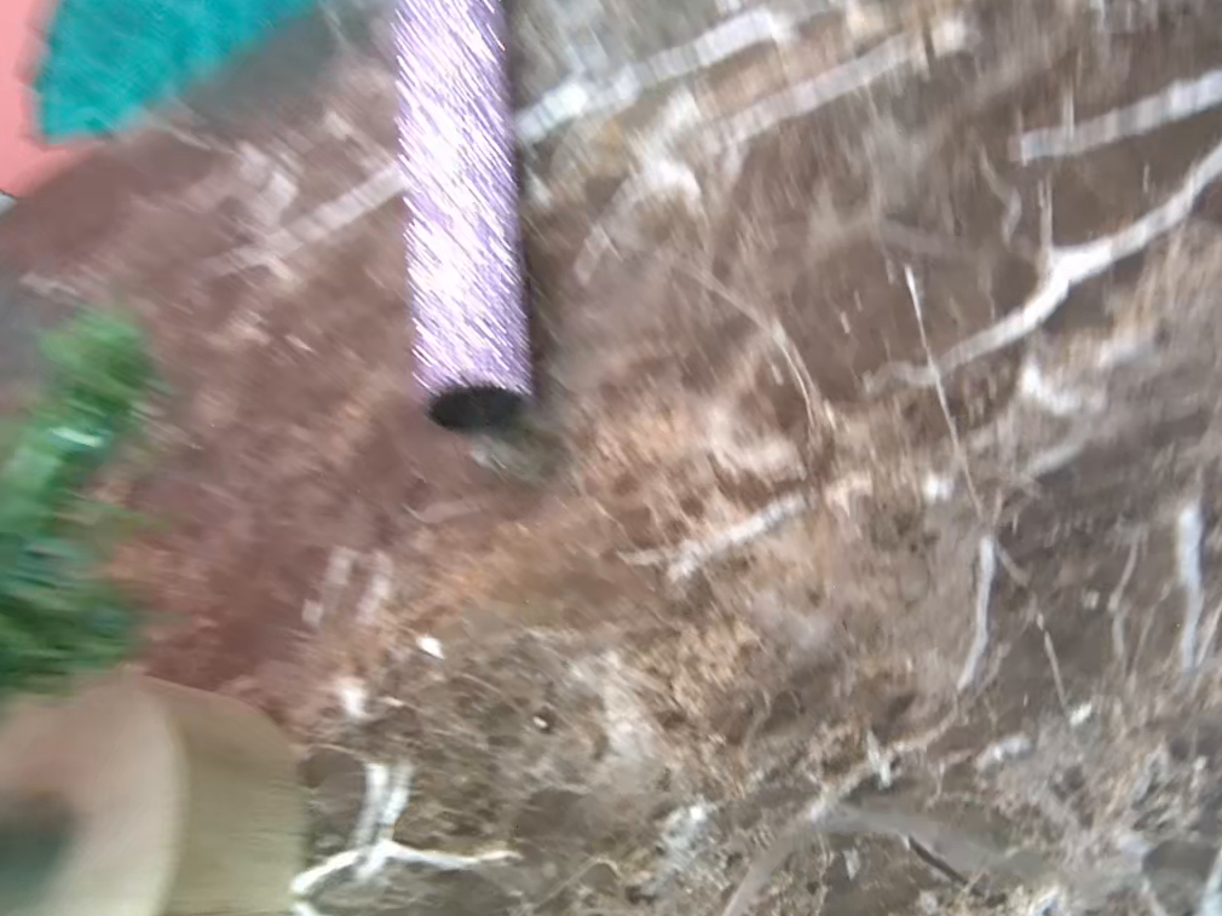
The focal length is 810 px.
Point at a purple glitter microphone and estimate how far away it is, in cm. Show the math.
Pixel: (465, 261)
Edge pixels: (400, 147), (514, 138)
Span in the image = √((514 − 400)² + (147 − 138)²) = 114 px
Actual span ≈ 4.1 cm
Depth = focal length × actual span ÷ span in the image = 810 × 4.1 ÷ 114 = 29.1 cm
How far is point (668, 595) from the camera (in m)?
0.25
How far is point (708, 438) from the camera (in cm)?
26.9
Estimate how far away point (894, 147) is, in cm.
28.5
